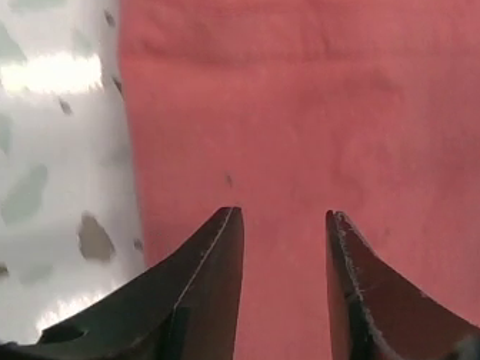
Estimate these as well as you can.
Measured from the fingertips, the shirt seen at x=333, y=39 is 130 mm away.
